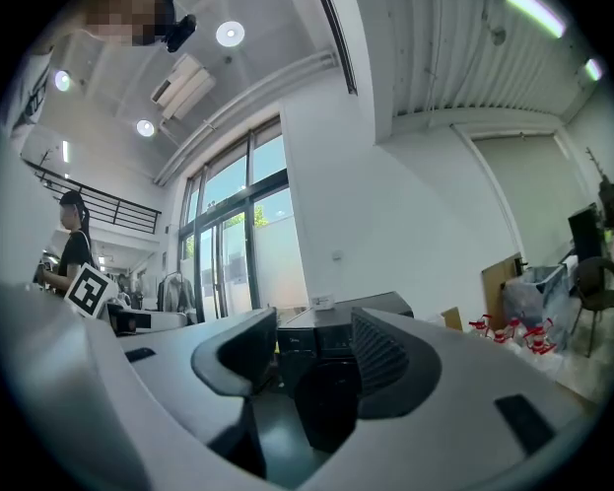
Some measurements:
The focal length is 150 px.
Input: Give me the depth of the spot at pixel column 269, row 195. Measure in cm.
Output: 239.9
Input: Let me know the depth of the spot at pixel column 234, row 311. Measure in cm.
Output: 230.0
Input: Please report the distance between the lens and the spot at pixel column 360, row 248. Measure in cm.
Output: 133.8
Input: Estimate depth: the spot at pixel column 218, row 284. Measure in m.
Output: 2.556
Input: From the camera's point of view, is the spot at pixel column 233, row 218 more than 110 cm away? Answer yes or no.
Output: yes
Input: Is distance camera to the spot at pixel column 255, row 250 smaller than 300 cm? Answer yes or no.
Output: yes
